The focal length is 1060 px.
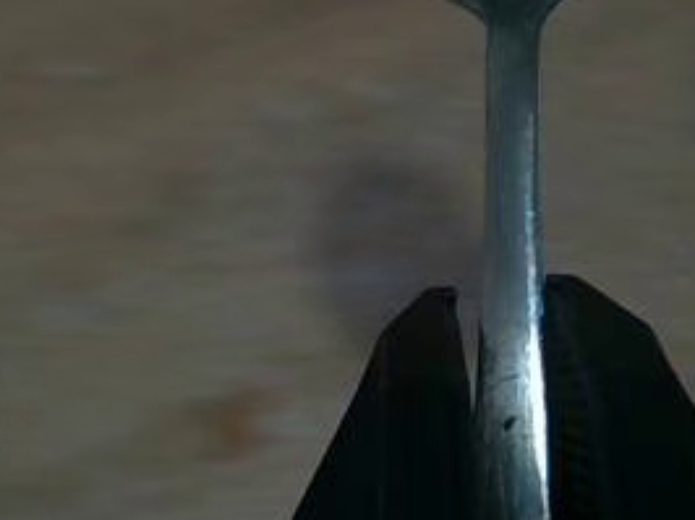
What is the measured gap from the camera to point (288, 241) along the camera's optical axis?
217mm

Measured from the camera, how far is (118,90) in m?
0.25

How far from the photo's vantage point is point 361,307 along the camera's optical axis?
204mm

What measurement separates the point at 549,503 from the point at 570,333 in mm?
16

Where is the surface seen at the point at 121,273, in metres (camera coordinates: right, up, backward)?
(-0.044, -0.002, -0.212)

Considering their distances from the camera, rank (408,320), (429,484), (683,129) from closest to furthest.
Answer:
(429,484) < (408,320) < (683,129)

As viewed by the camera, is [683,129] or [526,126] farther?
[683,129]

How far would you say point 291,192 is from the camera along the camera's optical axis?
0.23 m

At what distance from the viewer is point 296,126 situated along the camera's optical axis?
0.24 m

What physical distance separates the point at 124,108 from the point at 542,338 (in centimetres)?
17.7

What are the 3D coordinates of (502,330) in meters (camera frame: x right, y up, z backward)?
(0.013, -0.006, -0.092)

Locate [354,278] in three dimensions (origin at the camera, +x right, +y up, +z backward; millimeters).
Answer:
(1, -3, -209)

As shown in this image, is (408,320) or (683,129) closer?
(408,320)

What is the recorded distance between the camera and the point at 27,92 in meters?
0.26

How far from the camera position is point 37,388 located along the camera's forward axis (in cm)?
19.3

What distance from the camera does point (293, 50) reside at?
10.35 inches

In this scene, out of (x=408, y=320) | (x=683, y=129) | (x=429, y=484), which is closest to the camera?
(x=429, y=484)

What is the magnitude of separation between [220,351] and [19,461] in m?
0.04

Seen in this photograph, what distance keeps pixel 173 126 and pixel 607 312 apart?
166 millimetres

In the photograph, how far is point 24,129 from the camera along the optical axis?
24.5cm

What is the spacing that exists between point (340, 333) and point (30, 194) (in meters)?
0.08
